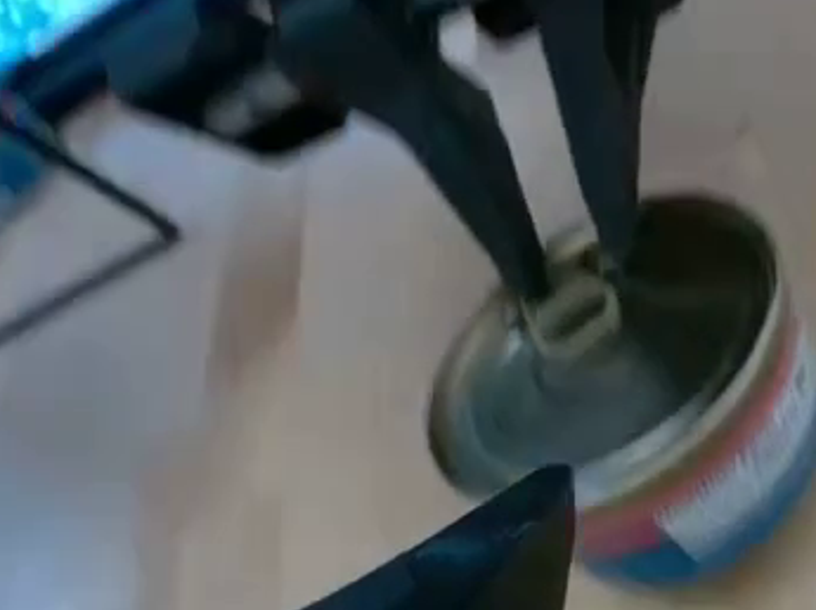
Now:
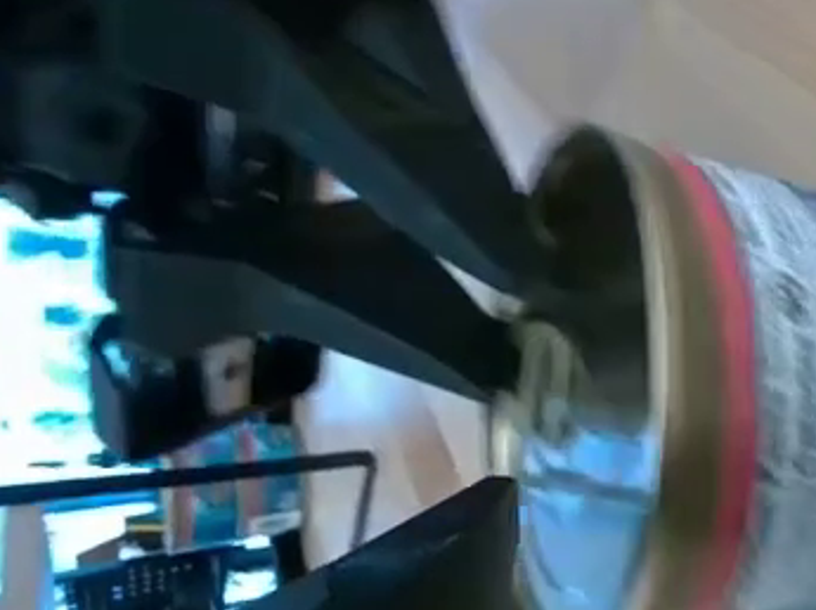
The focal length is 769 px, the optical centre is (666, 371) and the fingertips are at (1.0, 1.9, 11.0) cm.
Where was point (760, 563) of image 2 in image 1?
[699, 500]
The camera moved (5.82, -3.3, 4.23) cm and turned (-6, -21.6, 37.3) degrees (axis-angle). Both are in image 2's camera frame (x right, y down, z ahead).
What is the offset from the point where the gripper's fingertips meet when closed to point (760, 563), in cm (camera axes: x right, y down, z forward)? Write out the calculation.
Match in image 1: (699, 500)
Lens distortion: small
Without the rotation = (699, 500) rotated by (6, 21.6, -37.3) degrees = (1041, 283)
Parallax in x = 1041 - 760 = 281 px
Pixels from centre = 1041 - 666 = 375 px
Depth = (focal length * move right - pixels from centre * move ahead) / parallax = (769 * 5.82 - 375 * 4.23) / 281 = (4475.58 - 1586.25) / 281 = 2889.33 / 281 = 10.3 cm
Right of the camera = (x - centre x) * depth / focal length = (760 - 666) * 10.3 / 769 = 1.3 cm
Down from the camera = (y - centre y) * depth / focal length = (563 - 371) * 10.3 / 769 = 2.6 cm
From the fingertips = (right, down, depth) - fingertips = (1.3, 2.6, 10.3) - (1.0, 1.9, 11.0) = (0.3, 0.7, -0.7) cm
Between the fingers? yes
